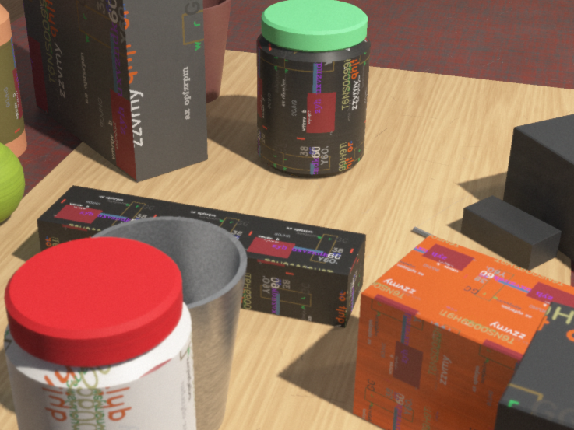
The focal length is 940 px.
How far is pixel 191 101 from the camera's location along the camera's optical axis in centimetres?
66.8

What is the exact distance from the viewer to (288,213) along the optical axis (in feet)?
2.083

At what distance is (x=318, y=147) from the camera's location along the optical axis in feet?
2.166

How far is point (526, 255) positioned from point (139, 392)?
330 millimetres

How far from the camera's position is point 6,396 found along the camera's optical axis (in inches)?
18.68

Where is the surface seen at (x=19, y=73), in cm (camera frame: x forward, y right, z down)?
(84.2, -23.8, -12.7)

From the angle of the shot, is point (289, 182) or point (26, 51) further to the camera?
point (26, 51)

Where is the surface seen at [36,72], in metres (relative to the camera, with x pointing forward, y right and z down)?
(0.754, -0.200, -0.114)

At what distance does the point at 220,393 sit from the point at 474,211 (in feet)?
0.775

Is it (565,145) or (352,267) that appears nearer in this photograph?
(352,267)

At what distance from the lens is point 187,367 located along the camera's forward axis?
0.328 m

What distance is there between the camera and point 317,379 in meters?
0.489

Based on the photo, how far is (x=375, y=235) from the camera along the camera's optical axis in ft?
2.007

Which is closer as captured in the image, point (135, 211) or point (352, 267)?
point (352, 267)

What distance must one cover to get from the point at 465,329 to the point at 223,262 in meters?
0.117

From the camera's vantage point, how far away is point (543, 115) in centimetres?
77.9

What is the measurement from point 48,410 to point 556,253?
0.376 metres

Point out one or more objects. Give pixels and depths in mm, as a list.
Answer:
- block (510,232): 580 mm
- jar (100,344): 297 mm
